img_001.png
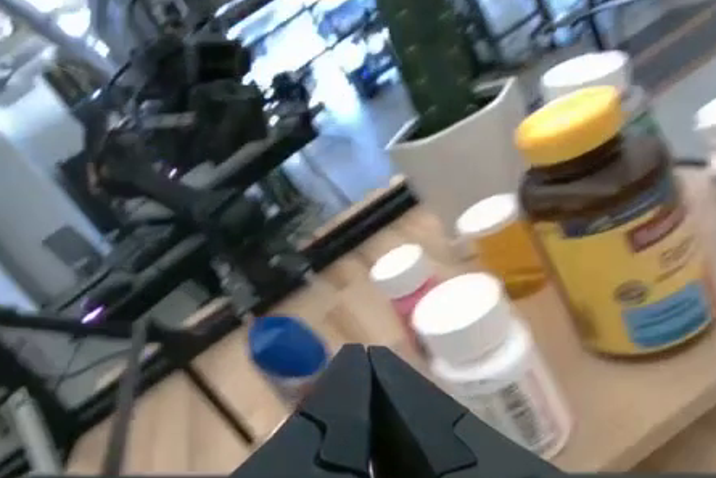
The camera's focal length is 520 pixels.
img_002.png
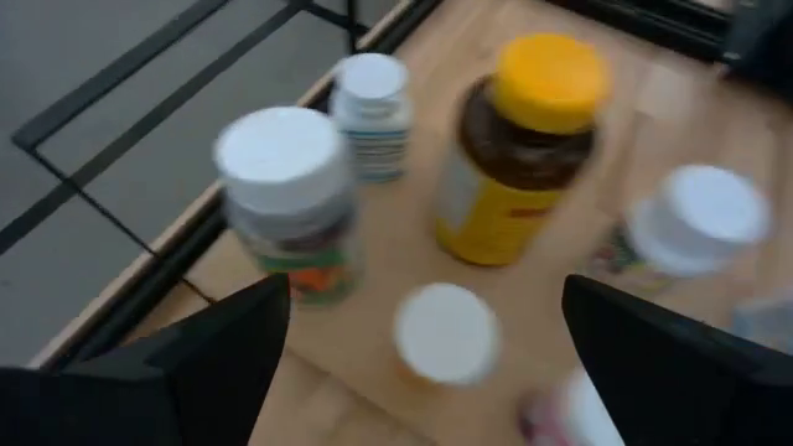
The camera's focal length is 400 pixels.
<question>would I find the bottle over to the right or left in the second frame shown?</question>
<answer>Right.</answer>
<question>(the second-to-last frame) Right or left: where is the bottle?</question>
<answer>Right.</answer>
